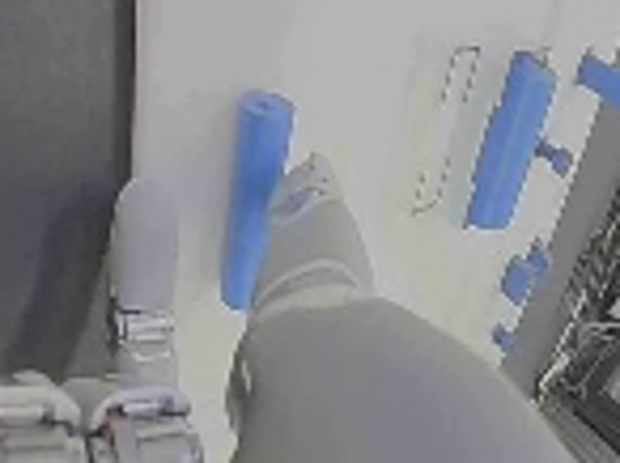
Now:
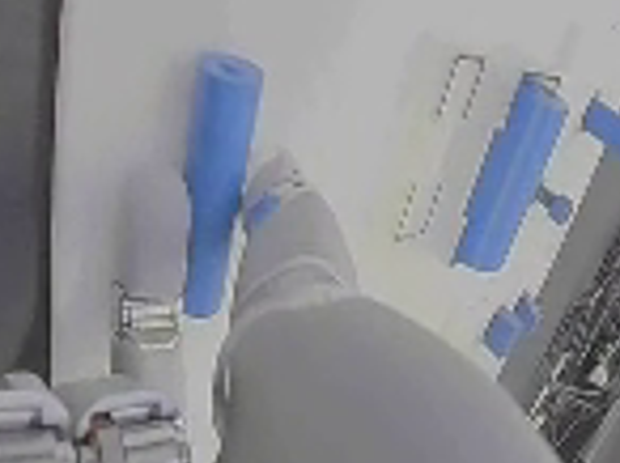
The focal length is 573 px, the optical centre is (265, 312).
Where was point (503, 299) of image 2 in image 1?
[515, 250]
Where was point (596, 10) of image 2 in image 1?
out of view
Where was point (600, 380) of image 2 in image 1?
out of view
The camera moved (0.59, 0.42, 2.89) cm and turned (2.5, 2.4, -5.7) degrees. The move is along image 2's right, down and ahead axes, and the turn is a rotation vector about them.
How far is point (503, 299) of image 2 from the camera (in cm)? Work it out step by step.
In image 1: (515, 250)
Lens distortion: too large to triangulate
Depth by eye ≈ 34.0 cm
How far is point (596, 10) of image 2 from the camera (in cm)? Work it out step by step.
In image 1: out of view, so can't triangulate
Depth by eye ≈ 24.6 cm
